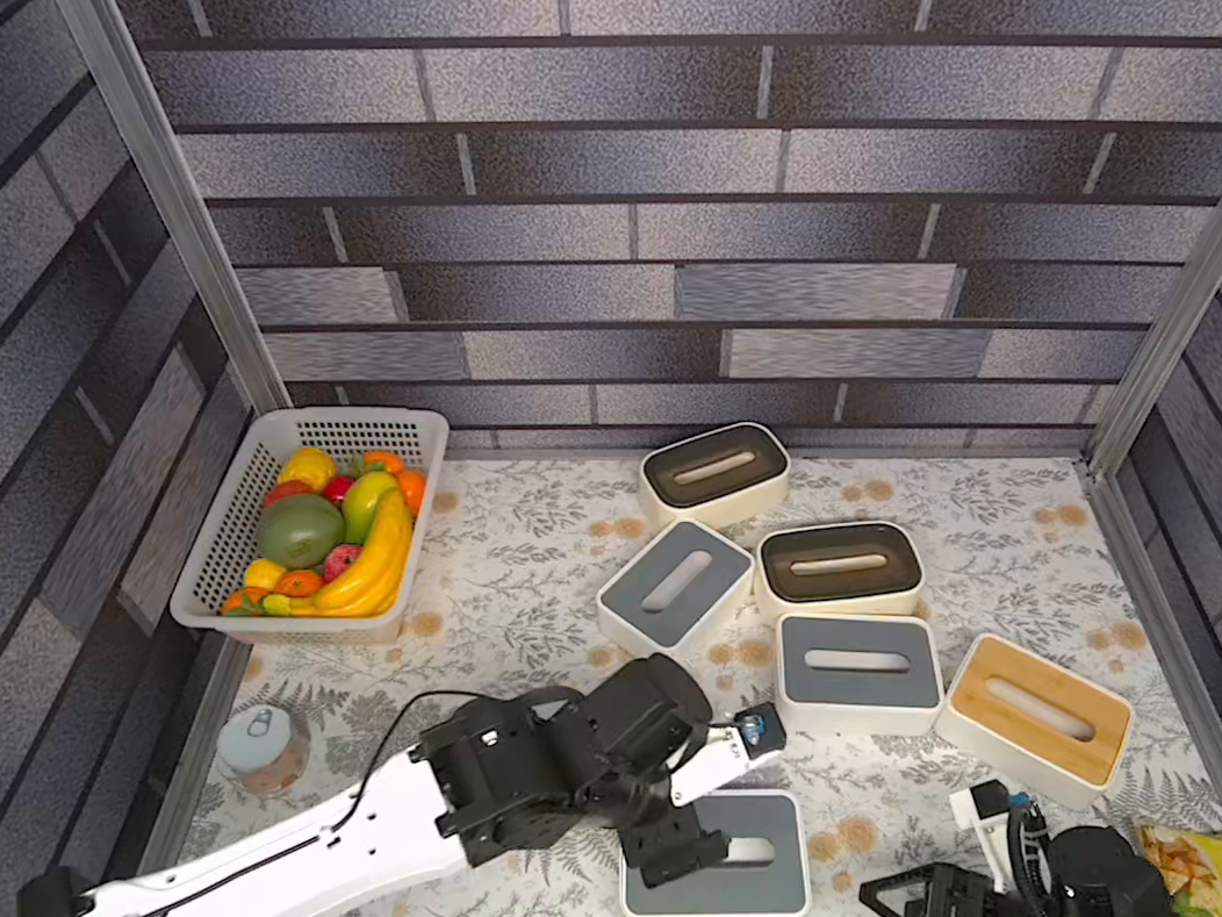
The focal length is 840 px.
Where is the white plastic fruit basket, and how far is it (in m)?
(311, 528), 1.041 m
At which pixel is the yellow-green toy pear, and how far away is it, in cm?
(364, 492), 107.6 cm
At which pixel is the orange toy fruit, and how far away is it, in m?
(411, 484), 1.112 m
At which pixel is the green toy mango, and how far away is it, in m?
(300, 530), 1.030 m
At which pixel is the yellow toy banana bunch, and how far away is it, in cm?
(367, 588), 97.6 cm
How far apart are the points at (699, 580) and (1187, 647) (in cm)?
63.9
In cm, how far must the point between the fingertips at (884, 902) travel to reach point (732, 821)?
15.9
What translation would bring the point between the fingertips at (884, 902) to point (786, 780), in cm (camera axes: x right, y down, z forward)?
-5.9, -5.6, 17.8
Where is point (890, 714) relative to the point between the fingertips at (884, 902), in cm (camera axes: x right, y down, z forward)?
5.1, -13.1, 16.8
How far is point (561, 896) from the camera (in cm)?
84.4
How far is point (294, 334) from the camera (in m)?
1.120
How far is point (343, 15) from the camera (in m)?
0.824
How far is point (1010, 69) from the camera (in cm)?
87.4
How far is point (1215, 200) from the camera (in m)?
0.976
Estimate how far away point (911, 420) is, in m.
1.245
